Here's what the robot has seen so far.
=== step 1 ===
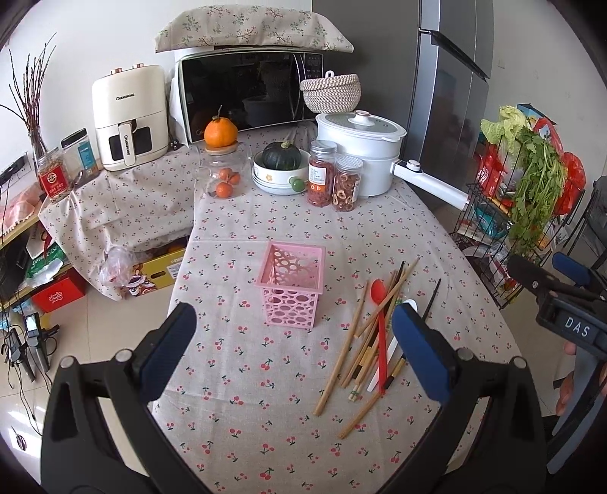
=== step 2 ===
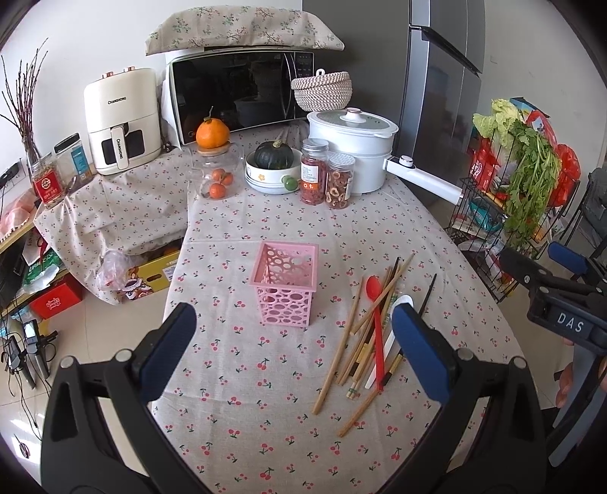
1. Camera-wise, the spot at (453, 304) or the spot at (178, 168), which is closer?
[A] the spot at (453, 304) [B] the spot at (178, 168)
A
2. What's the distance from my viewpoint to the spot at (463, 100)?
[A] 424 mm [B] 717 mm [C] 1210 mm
B
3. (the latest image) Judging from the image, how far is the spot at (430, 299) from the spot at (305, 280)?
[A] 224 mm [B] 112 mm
A
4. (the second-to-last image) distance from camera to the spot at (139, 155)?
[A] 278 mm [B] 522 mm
B
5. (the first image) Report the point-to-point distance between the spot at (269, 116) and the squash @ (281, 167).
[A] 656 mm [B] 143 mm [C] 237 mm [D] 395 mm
C
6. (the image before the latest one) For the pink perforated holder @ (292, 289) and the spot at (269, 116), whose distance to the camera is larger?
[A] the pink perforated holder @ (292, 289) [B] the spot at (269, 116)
B
